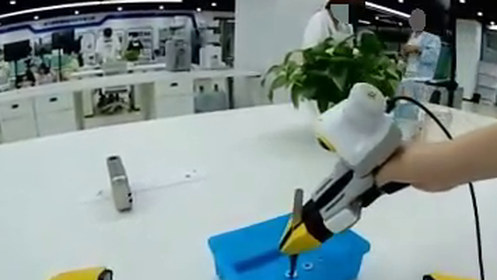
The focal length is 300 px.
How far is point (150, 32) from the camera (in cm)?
499.4
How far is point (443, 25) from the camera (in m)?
1.692
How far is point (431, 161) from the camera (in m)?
0.257
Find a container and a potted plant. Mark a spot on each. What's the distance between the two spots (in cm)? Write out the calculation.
Container: pixel (249, 265), depth ≈ 35.8 cm
Potted plant: pixel (318, 73), depth ≈ 76.5 cm
Difference in the image plane ≈ 36.2 cm
Depth difference = 76.5 − 35.8 = 40.7 cm
Distance = √(difference in the image plane² + depth difference²) = √(36.2² + 40.7²) = 54.5 cm
